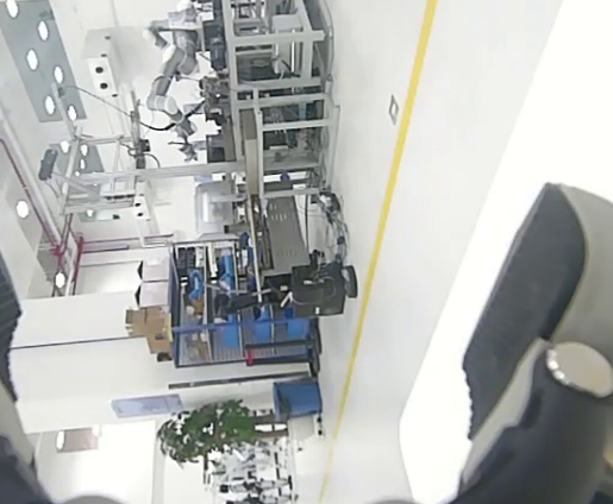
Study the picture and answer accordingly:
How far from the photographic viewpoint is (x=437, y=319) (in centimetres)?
262.3

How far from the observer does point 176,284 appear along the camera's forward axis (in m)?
5.560

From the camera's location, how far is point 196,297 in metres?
5.585

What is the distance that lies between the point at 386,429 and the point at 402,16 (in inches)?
101.14

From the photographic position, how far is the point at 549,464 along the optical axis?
77mm

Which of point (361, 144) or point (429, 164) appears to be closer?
point (429, 164)

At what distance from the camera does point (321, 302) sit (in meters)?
4.555

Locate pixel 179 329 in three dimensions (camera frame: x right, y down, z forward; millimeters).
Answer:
(-1347, 759, 5520)

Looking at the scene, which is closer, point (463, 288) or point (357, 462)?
point (463, 288)

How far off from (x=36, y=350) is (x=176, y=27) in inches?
153.14

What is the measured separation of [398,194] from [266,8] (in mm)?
2237

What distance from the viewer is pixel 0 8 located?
616.5 cm

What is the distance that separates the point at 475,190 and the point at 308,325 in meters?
3.893

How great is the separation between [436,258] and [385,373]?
1329 millimetres

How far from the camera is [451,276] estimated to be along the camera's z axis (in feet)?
7.811

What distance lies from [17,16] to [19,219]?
111.09 inches

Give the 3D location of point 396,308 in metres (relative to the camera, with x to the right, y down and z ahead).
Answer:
(0.503, 0.296, 3.237)

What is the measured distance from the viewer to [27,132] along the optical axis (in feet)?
22.928

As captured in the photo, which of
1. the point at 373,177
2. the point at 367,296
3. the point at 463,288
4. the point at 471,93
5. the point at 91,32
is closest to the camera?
the point at 463,288

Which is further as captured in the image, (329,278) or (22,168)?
(22,168)

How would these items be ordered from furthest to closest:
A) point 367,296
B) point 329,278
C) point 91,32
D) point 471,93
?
1. point 91,32
2. point 329,278
3. point 367,296
4. point 471,93

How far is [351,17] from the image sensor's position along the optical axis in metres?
3.309

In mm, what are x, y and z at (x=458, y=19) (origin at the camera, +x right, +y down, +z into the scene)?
(563, -885, 1952)
